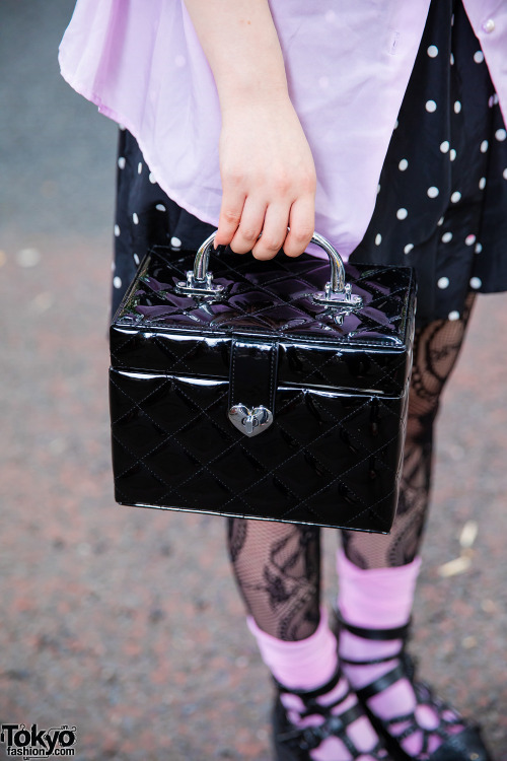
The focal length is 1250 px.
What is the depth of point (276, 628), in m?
1.13
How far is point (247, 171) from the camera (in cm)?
87.9
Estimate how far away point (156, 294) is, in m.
0.95
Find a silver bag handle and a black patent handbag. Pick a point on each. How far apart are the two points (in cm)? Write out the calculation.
Silver bag handle: at (324, 297), depth ~ 93.7 cm
Black patent handbag: at (262, 387), depth ~ 90.7 cm
Gap in the image plane ~ 8.2 cm
Depth gap = 93.7 - 90.7 = 3.0 cm
Straight-line distance = sqrt(gap in the image plane**2 + depth gap**2) = sqrt(8.2**2 + 3.0**2) = 8.7 cm
